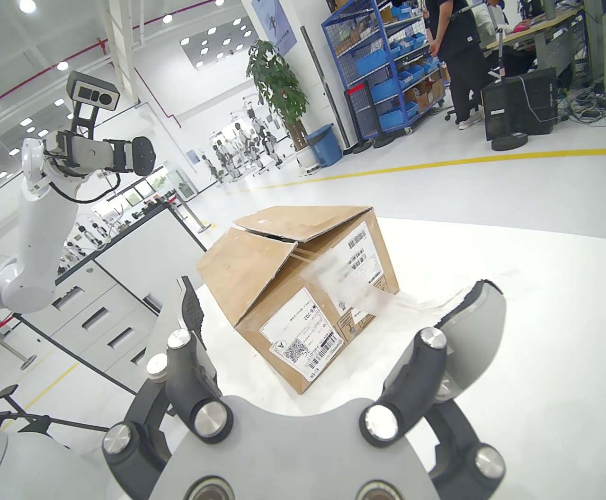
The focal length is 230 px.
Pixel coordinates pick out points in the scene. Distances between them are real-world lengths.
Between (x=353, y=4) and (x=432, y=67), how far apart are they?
1483 millimetres

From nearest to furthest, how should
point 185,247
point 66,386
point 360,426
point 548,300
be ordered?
point 360,426
point 548,300
point 185,247
point 66,386

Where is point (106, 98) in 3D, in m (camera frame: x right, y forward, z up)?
(-0.308, 0.344, 0.246)

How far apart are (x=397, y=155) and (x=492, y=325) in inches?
119.09

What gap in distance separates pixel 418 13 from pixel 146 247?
4409mm

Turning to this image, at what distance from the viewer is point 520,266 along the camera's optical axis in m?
0.321

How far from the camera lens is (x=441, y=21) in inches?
73.67

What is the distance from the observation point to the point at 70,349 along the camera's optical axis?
84.7 cm

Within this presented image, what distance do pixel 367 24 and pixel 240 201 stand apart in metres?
3.193

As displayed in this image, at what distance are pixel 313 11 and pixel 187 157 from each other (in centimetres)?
364.6

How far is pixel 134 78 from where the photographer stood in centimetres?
407.1

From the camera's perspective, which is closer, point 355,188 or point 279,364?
point 279,364

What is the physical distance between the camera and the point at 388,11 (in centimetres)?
268.8

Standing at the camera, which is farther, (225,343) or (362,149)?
(362,149)

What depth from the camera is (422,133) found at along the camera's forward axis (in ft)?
9.225

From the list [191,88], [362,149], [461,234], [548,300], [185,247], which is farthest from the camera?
[191,88]

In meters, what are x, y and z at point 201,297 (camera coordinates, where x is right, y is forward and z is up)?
(-0.317, 0.752, -0.152)

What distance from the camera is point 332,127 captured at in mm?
3615

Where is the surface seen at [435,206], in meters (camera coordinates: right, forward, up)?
(0.936, 1.569, 0.305)

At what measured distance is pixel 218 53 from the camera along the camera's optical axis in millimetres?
4727

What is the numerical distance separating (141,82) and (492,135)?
5.879 meters

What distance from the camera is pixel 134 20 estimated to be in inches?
134.87

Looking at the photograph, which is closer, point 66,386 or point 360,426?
point 360,426
